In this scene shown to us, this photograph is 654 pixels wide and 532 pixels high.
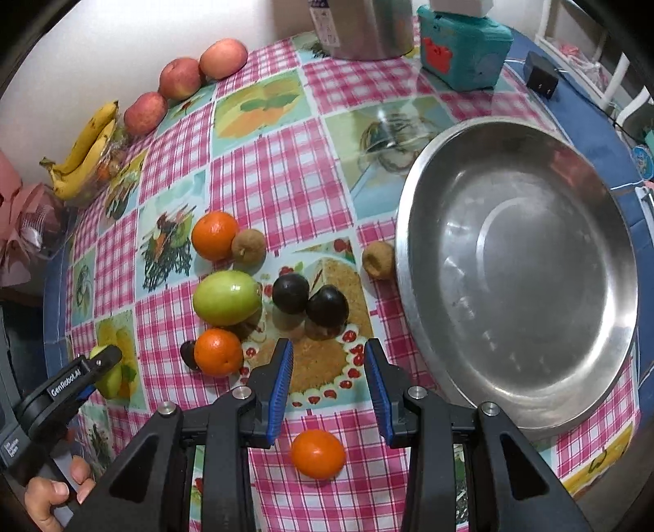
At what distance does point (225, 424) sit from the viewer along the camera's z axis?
5.9cm

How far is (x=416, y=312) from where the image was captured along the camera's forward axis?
126 millimetres

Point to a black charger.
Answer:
(541,80)

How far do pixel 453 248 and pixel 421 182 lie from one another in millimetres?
51

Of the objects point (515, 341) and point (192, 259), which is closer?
point (515, 341)

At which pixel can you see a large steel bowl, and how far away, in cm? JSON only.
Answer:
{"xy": [416, 213], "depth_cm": 14.1}

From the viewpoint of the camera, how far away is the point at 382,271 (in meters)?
0.15

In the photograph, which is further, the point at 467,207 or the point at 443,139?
the point at 467,207

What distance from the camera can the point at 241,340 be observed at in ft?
0.60

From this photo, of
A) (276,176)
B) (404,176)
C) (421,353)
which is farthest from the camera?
(276,176)

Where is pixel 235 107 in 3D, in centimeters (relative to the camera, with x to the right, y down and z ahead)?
(-10.9, -21.0, 23.4)

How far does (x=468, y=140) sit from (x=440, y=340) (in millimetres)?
144

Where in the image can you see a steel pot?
(363,29)

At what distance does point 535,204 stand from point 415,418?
0.641 feet

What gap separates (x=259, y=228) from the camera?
196 millimetres

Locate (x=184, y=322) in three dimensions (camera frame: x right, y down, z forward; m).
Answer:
(-0.128, 0.037, 0.199)

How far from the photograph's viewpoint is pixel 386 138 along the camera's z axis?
0.18 metres

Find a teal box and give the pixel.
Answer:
[464, 41]

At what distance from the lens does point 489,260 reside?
150 mm

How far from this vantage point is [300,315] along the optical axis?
176mm

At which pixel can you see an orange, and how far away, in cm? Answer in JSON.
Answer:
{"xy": [318, 454], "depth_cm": 12.5}

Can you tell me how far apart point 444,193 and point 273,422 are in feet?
0.56
